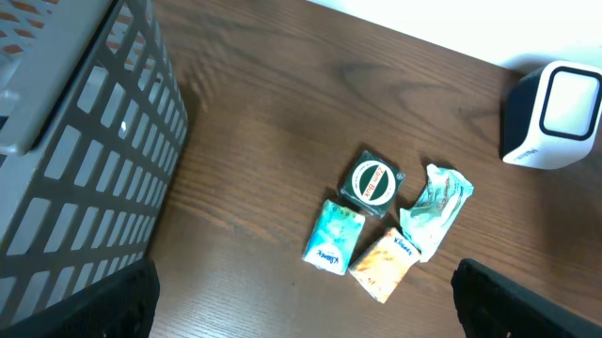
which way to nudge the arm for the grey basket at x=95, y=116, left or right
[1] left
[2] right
1
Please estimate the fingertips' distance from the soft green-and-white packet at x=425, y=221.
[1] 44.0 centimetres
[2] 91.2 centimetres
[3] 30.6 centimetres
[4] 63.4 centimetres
3
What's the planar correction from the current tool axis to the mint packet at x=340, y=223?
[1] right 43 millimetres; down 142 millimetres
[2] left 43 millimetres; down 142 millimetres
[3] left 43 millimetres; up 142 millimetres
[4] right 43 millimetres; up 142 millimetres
1
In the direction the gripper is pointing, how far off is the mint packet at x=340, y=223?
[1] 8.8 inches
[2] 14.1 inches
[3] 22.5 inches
1
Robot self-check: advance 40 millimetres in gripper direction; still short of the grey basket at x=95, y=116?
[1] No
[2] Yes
2
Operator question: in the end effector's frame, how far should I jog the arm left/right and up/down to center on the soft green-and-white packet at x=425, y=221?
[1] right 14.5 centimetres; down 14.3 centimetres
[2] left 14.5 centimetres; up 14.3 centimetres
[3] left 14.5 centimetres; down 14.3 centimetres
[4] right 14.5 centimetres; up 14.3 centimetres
1
